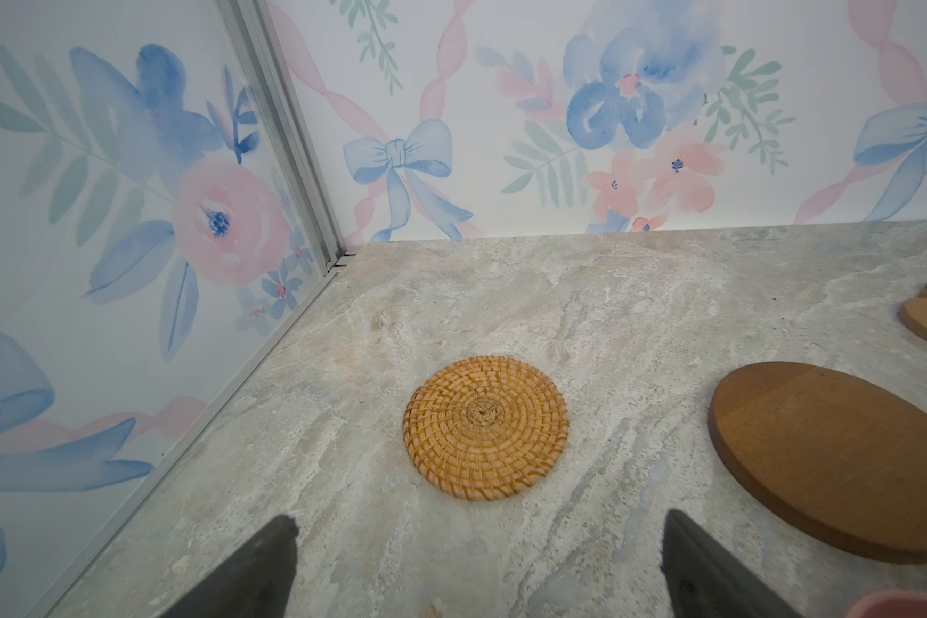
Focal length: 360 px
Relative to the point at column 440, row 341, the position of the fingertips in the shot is lower.
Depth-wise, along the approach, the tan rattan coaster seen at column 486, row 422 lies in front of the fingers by 12.1 centimeters.
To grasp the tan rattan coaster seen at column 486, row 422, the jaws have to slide right.
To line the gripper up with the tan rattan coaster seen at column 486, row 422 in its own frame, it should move 1.1 centimeters right and 6.8 centimeters down.
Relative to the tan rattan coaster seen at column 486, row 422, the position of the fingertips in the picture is lower.
